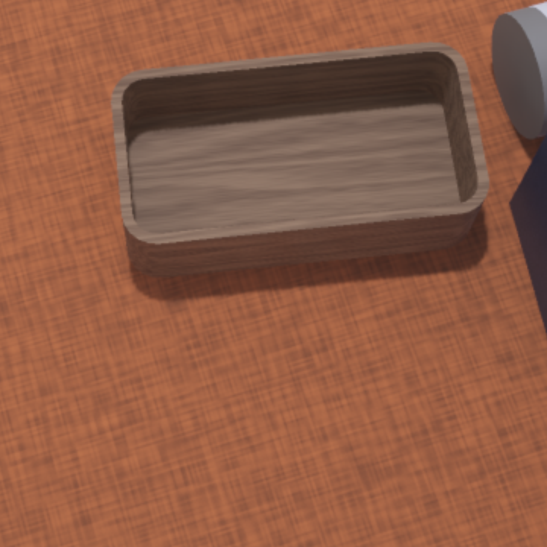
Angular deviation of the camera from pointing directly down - 20 degrees
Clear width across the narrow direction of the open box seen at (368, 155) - 8.9 centimeters
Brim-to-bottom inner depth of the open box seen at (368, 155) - 4.6 centimeters
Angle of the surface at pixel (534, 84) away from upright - 1 degree
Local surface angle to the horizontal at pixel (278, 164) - 0 degrees
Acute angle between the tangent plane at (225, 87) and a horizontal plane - 90 degrees
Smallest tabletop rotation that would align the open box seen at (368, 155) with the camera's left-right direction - 7 degrees
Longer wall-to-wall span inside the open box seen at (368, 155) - 18.0 centimeters
